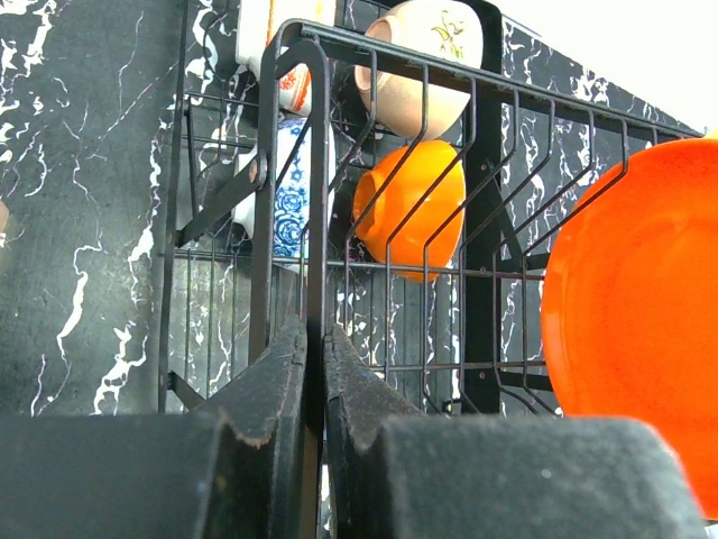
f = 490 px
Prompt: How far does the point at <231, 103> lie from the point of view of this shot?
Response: ~40.7 cm

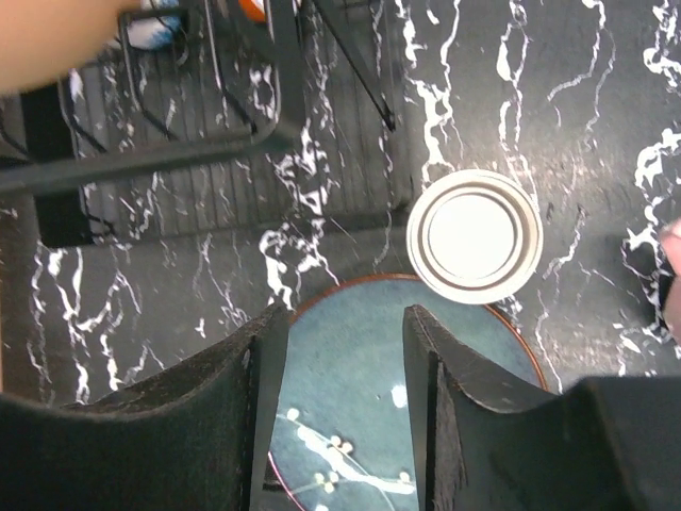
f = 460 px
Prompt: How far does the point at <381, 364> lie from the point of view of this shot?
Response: ~34.6 cm

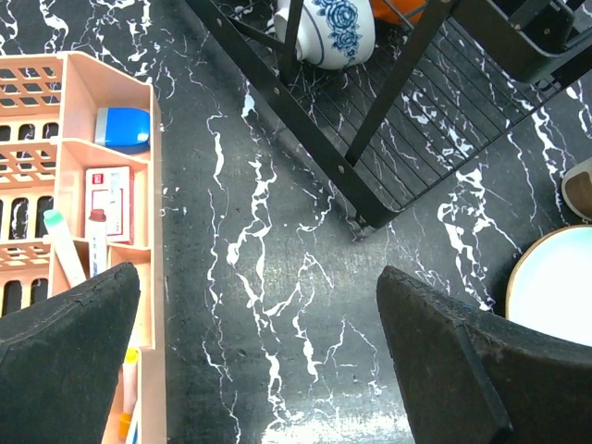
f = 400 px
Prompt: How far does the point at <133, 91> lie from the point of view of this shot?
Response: ~37.3 cm

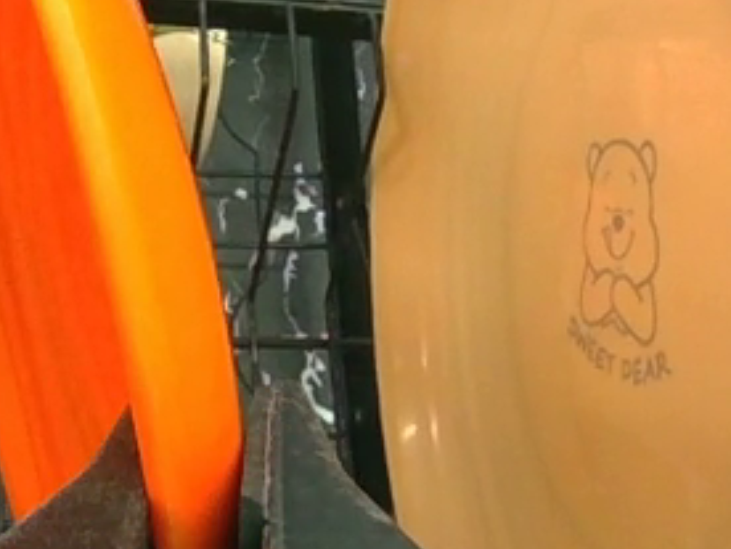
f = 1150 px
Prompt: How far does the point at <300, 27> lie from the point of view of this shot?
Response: ~30.4 cm

